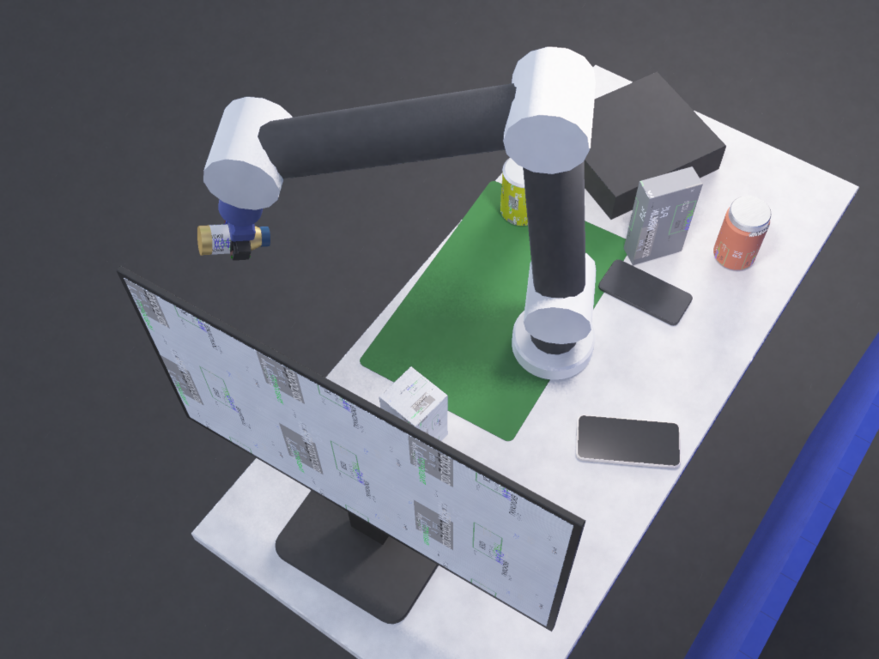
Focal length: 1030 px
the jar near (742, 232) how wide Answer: approximately 0.2 ft
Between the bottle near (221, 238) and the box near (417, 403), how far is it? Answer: approximately 1.2 ft
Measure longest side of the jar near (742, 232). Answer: approximately 0.4 ft
